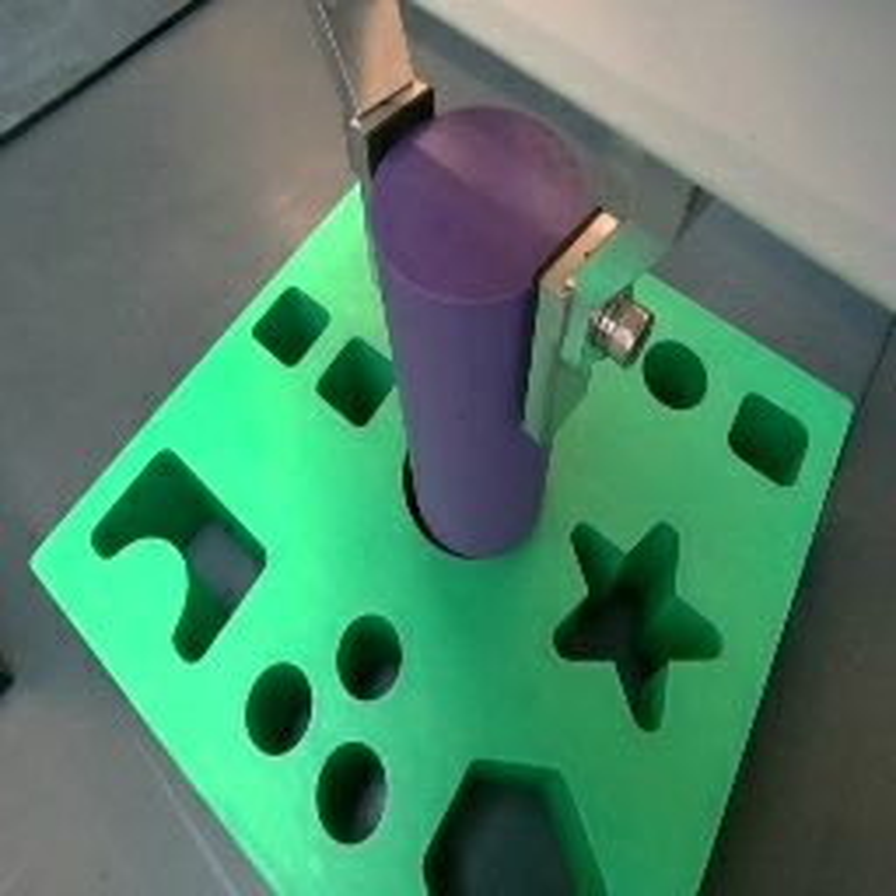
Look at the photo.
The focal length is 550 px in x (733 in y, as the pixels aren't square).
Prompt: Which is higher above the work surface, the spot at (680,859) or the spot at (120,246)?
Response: the spot at (680,859)

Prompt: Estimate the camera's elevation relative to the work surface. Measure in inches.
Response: 9.2 inches

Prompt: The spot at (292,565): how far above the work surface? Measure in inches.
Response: 1.9 inches

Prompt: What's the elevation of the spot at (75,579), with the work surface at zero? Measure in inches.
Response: 1.9 inches

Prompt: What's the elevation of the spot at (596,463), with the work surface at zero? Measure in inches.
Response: 1.8 inches

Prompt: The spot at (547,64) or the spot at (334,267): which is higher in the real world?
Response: the spot at (547,64)

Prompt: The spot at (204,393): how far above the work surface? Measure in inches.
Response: 1.9 inches

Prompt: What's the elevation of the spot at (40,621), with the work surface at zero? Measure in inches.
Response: 0.0 inches

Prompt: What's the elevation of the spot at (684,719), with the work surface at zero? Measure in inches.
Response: 1.8 inches

